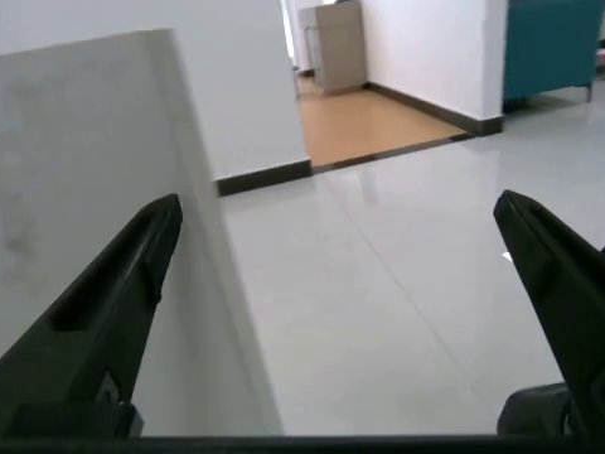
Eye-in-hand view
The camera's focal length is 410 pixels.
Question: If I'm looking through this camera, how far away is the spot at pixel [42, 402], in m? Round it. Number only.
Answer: 0.07

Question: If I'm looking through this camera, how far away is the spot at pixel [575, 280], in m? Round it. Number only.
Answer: 0.09

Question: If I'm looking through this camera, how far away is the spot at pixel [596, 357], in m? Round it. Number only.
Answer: 0.08

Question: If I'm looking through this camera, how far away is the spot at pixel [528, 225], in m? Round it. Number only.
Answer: 0.11

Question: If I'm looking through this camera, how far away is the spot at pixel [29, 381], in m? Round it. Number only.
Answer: 0.07

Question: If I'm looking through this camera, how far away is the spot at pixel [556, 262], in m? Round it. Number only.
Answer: 0.10

